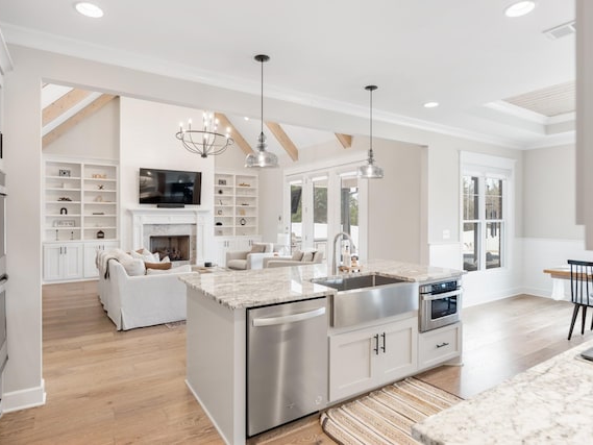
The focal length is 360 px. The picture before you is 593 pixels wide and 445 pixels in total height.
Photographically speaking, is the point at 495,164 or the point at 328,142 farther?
the point at 328,142

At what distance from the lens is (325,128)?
4.21 meters

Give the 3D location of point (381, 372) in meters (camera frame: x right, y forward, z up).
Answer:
(0.65, 2.73, -1.14)

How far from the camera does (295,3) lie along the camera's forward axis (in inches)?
90.2

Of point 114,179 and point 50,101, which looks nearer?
point 50,101

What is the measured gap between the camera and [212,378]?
240 centimetres

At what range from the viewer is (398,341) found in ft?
9.38

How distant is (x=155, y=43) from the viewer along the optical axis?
9.02ft

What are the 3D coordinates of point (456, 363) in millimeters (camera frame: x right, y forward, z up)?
(1514, 3418, -1331)

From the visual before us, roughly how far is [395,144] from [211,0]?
4342mm

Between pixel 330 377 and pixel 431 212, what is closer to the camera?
pixel 330 377

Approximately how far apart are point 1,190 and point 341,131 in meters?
3.39

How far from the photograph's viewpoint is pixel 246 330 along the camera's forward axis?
6.87ft

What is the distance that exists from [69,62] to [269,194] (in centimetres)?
740

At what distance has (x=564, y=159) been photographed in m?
6.12

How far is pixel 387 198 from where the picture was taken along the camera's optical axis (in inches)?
243

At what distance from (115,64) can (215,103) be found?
0.89 metres

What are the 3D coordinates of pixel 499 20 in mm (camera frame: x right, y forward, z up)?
(1412, 2527, 1408)

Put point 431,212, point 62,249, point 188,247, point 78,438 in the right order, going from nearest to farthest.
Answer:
1. point 78,438
2. point 431,212
3. point 62,249
4. point 188,247

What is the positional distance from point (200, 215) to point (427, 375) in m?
6.89

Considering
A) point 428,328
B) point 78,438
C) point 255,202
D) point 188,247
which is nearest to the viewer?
point 78,438

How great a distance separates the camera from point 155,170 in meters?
8.13

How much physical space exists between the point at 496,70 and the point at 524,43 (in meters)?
0.52
